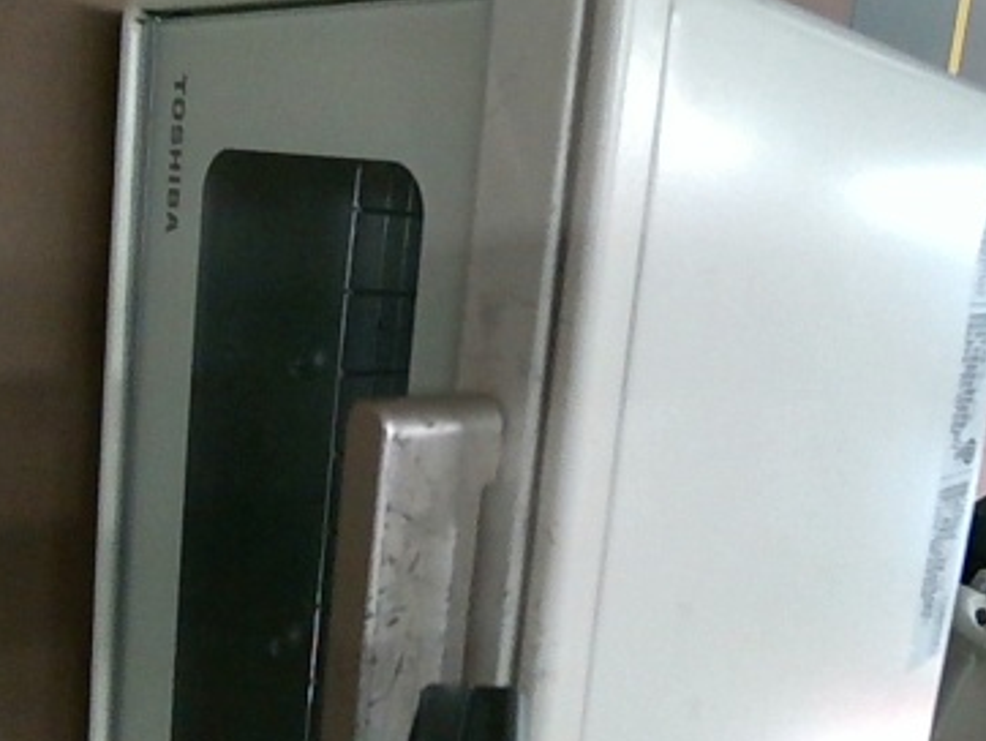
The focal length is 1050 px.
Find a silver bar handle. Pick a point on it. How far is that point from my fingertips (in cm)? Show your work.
Where the fingertips would meet: pixel (485, 727), depth ≈ 15.5 cm
Silver bar handle: pixel (418, 578), depth ≈ 18.3 cm
Ahead = object depth − fingertip depth = 18.3 − 15.5 = 2.8 cm
Right of the fingertips ≈ -1.4 cm
Down from the fingertips ≈ -1.6 cm
Distance = √(ahead² + right² + down²) = √(2.8² + (-1.4)² + (-1.6)²) = 3.5 cm
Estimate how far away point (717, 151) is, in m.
0.197
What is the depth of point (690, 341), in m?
0.202
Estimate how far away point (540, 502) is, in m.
0.188
